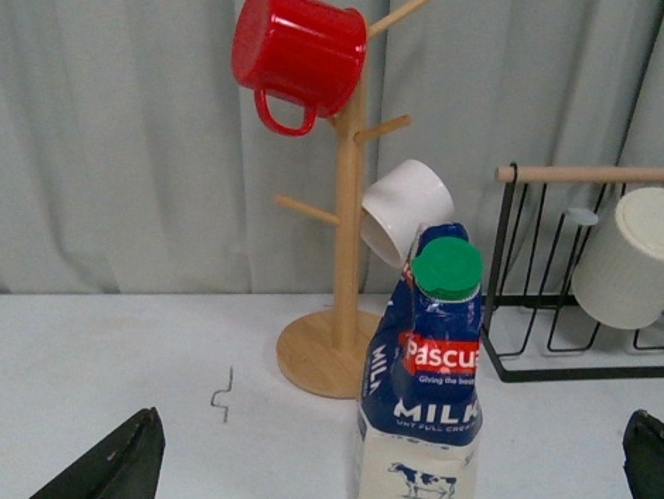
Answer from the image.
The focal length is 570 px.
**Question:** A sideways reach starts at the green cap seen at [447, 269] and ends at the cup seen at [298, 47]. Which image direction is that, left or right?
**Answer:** left

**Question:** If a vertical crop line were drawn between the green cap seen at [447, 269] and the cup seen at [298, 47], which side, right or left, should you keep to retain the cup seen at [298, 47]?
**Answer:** left

